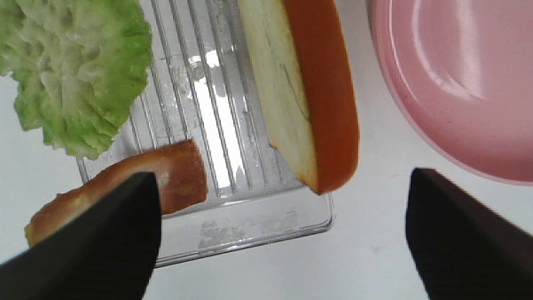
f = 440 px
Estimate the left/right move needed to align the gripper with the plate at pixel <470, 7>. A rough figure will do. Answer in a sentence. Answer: Taken left-right from the claw, the plate at pixel <470, 7> is located 12cm right.
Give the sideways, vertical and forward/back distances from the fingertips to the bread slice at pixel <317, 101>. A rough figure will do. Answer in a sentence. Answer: Relative to the jaws and in their own frame, the bread slice at pixel <317, 101> is 1cm right, 1cm up and 4cm forward.
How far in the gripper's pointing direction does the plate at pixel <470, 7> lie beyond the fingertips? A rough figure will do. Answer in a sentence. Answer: Counting only the direction the gripper points, the plate at pixel <470, 7> is ahead of the jaw tips by 18cm.
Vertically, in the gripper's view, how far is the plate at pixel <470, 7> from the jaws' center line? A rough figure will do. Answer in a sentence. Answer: The up/down move of the end effector in its own frame that lines it up with the plate at pixel <470, 7> is 2cm up.
